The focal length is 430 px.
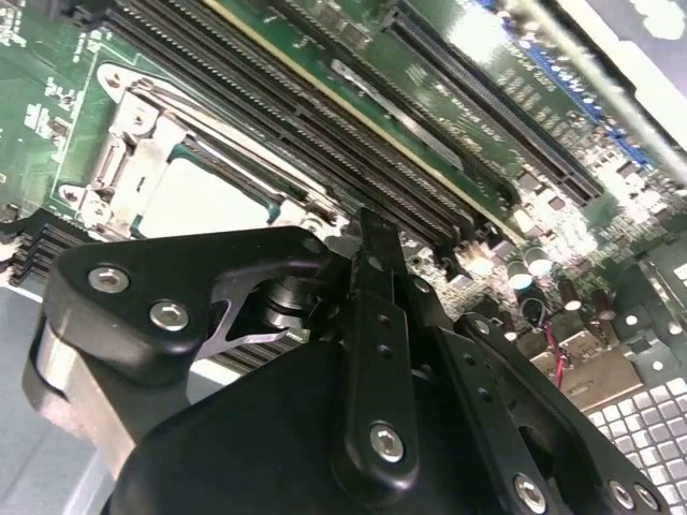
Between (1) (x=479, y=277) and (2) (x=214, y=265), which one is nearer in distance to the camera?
(2) (x=214, y=265)

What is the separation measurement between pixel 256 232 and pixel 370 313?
3.6 cm

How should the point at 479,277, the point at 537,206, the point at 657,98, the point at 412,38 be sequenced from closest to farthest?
the point at 657,98, the point at 412,38, the point at 537,206, the point at 479,277

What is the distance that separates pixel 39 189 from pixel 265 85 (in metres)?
0.107

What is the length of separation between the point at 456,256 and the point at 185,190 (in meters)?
0.102

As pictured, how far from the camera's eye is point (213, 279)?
3.38 inches

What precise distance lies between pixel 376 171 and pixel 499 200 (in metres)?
0.042

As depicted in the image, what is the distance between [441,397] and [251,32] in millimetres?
90

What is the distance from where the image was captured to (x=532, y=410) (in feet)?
0.329

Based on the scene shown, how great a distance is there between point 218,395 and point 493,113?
107 mm

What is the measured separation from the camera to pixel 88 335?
6.9 cm

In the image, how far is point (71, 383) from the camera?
0.073 m

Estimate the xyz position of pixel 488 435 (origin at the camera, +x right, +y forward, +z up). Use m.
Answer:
(0.025, 0.073, -0.031)

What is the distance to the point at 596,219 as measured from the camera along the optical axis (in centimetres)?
15.7

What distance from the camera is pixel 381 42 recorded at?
0.407ft

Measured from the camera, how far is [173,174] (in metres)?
0.150

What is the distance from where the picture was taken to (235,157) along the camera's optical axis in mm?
148

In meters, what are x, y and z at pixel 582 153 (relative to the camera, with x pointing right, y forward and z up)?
(0.080, 0.140, 0.033)

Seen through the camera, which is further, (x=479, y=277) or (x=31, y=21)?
(x=479, y=277)

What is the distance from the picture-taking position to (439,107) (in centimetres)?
13.5

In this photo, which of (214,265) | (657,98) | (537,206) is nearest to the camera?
(657,98)

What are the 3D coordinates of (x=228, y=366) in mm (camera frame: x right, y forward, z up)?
(-62, 233, -62)

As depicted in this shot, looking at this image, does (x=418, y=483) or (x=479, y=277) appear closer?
(x=418, y=483)
